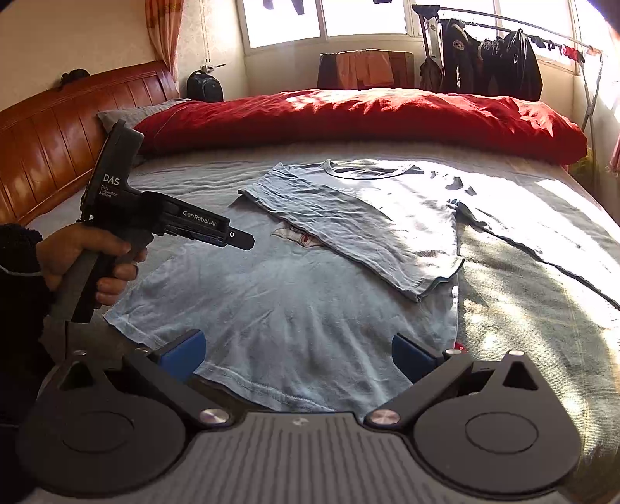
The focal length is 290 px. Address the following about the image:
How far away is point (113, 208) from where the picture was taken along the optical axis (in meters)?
0.21

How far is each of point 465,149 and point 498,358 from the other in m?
0.70

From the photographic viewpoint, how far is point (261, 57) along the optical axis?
2210 millimetres

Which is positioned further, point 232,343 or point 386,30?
point 386,30

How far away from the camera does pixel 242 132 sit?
0.89 m

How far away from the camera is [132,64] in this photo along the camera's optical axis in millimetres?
1182

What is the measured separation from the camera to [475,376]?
75mm

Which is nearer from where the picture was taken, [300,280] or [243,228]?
[300,280]

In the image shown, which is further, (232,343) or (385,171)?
(385,171)

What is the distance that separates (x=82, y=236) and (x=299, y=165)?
0.53m

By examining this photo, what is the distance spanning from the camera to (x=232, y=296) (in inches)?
12.06

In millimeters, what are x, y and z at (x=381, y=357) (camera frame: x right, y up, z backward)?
(67, -76, -227)

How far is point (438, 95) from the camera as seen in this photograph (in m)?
0.80

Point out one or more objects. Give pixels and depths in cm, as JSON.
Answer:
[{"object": "shirt", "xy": [294, 309], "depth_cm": 27.8}]

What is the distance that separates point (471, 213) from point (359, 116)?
0.54 meters

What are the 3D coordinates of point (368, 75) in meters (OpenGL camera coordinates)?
(0.438, 1.241, -1.545)

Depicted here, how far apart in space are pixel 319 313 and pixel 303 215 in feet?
0.63

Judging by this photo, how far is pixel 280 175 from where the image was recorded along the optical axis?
57.1 cm
